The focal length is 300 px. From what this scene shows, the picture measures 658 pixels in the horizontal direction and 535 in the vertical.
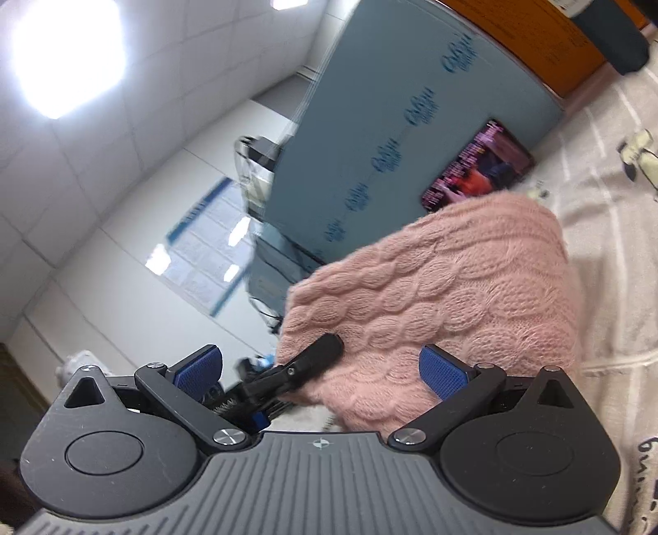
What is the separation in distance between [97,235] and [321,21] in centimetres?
362.7

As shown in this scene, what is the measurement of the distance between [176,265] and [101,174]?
103.4cm

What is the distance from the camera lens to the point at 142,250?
2308 millimetres

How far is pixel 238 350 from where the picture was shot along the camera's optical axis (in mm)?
2205

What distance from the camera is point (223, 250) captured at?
97.67 inches

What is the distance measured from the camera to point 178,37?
1.62m

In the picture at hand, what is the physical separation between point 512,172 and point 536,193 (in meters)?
0.07

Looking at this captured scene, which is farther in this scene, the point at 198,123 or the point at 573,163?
the point at 198,123

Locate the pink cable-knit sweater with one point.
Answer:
(465, 296)

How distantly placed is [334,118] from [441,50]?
0.17m

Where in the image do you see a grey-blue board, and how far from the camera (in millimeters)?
(411, 103), 315 millimeters

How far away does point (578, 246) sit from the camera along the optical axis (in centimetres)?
13.4

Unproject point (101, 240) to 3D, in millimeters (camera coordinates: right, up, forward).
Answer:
(-1956, 296, 2230)

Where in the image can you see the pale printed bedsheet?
(609, 231)

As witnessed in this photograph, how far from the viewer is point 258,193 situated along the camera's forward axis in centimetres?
64.8

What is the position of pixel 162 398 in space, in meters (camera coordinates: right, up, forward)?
(-0.041, -0.033, 0.068)

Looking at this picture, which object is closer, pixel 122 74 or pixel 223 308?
pixel 122 74

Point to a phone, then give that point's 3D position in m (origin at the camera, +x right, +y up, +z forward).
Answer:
(477, 165), at (0.186, 0.128, 0.312)

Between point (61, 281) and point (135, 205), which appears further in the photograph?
point (135, 205)

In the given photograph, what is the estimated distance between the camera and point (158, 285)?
7.342ft

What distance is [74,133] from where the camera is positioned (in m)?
1.41
